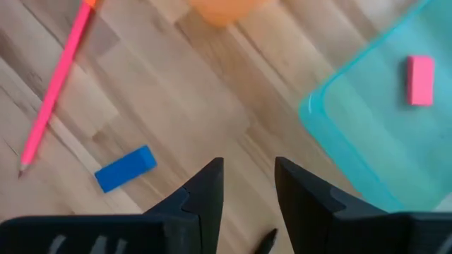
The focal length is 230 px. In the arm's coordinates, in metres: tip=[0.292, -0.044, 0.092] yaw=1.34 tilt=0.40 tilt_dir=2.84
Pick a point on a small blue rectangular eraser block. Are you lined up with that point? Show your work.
Small blue rectangular eraser block: at (125, 169)
Where the gripper would land: (238, 151)
Offset right in the image ~ -0.099 m
Offset up in the image ~ -0.015 m
Image right, in the arm's axes = (cos(yaw), sin(yaw)) = (cos(1.34), sin(1.34)) = (0.229, 0.973)
Image up, in the arm's axes = (-sin(yaw), cos(yaw)) = (-0.973, 0.229)
Move = offset right * image right + offset up * image up = -0.099 * (0.229, 0.973) + (-0.015) * (-0.973, 0.229) = (-0.008, -0.100) m
Goal = tip + move = (0.292, -0.044) + (-0.008, -0.100) = (0.284, -0.144) m
Distance to move = sqrt((-0.008)**2 + (-0.100)**2) = 0.100 m
Lined up (within 0.02 m)? 0.100 >= 0.02, so no
